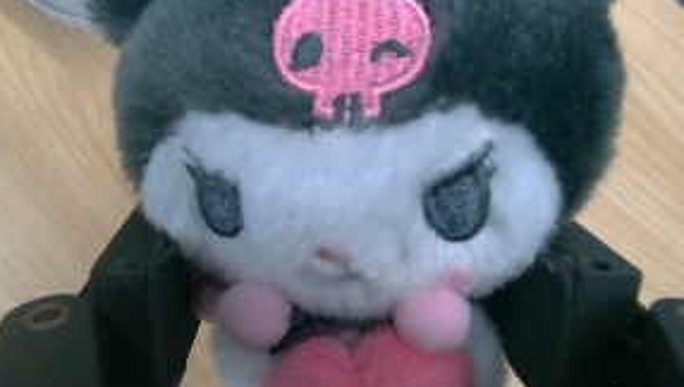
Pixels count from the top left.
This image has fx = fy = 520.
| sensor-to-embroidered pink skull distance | 6 cm |
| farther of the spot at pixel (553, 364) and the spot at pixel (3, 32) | The spot at pixel (3, 32) |
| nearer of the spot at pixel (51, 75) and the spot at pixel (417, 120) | The spot at pixel (417, 120) |
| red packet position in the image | No red packet in view |
